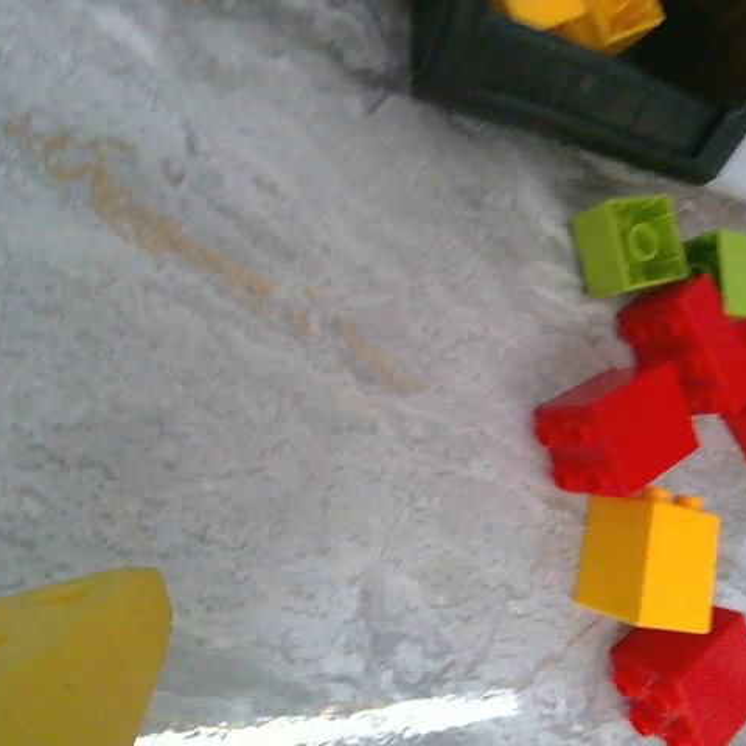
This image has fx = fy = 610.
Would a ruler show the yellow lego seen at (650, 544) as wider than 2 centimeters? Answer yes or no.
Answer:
yes
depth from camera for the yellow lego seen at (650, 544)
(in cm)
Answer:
About 19.0 centimeters.
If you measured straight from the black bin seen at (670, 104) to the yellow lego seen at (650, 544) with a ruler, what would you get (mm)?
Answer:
Around 143 millimeters, point to point.
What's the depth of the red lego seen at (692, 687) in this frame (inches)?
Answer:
It's roughly 7.6 inches from the lens.
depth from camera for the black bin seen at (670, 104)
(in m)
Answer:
Around 0.199 meters.
